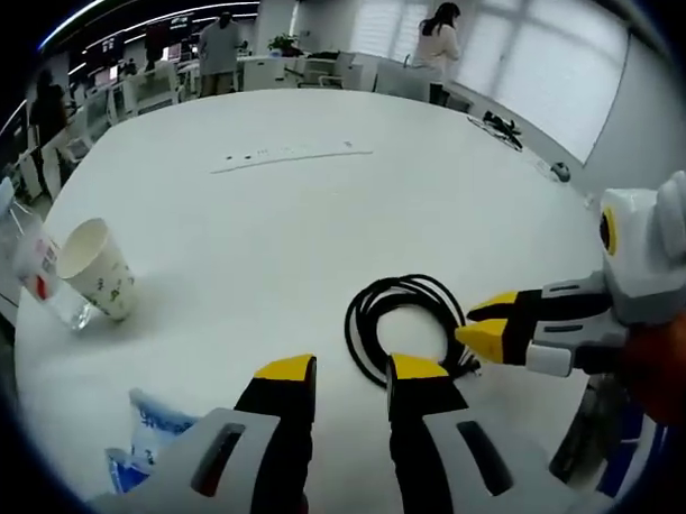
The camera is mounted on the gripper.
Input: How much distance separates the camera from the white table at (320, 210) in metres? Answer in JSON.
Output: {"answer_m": 0.289}
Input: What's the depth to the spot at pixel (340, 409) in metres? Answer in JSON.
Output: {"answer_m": 0.154}
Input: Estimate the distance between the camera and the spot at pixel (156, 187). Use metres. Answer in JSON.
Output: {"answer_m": 0.269}
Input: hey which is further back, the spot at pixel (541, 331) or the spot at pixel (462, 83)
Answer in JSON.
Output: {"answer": "spot at pixel (462, 83)"}
